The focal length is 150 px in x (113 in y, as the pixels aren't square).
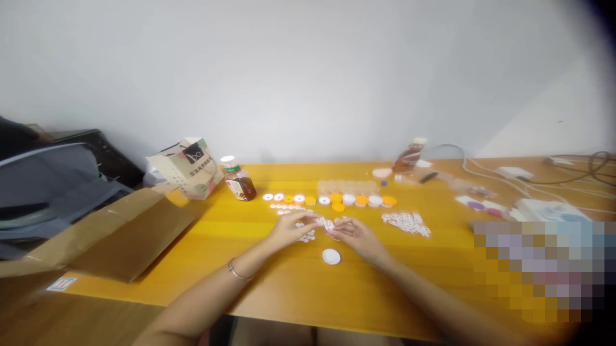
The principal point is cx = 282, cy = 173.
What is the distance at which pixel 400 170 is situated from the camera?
56.0cm

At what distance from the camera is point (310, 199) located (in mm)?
472

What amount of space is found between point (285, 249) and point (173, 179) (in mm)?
418

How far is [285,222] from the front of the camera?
29.3 centimetres

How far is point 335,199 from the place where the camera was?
1.497 feet

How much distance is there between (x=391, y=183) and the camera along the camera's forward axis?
1.660 feet

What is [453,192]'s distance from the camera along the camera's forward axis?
0.450 metres

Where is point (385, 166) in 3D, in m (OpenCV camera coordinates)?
(0.416, -0.039, 0.615)

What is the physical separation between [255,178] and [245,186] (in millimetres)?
171

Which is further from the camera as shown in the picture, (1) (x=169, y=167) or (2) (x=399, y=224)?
(1) (x=169, y=167)

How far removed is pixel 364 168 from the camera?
24.20 inches

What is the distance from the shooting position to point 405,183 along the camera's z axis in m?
0.501

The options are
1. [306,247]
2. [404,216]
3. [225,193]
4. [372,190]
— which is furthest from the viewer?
[225,193]

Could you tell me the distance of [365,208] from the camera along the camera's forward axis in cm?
42.4

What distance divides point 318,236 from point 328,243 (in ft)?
0.096

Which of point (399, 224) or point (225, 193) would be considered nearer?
point (399, 224)

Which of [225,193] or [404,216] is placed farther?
[225,193]

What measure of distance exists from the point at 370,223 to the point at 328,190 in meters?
0.163

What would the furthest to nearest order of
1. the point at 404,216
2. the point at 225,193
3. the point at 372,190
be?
1. the point at 225,193
2. the point at 372,190
3. the point at 404,216

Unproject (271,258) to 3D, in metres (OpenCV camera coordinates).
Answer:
(-0.025, 0.250, 0.335)

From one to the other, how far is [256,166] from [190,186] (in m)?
0.301

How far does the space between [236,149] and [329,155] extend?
0.820 m

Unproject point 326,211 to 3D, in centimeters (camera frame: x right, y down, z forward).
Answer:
(12.4, 14.3, 43.2)
